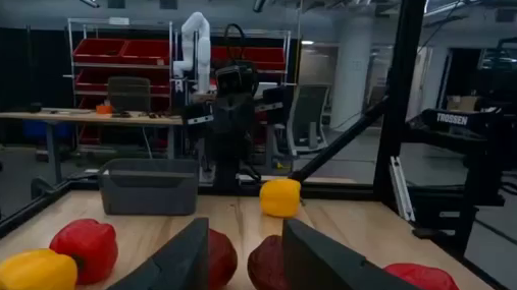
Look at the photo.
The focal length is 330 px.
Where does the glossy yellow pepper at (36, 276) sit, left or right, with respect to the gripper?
Left
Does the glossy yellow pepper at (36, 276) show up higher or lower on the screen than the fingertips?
Lower
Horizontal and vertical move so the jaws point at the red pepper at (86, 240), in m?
0.179 m left; 0.159 m down
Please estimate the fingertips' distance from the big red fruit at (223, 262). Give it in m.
About 0.283 m
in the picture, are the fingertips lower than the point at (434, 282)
No
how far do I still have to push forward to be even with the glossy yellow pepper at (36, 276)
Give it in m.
About 0.178 m
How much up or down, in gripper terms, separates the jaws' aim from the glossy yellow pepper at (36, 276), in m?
0.150 m down
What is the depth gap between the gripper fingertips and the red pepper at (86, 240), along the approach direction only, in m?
About 0.263 m
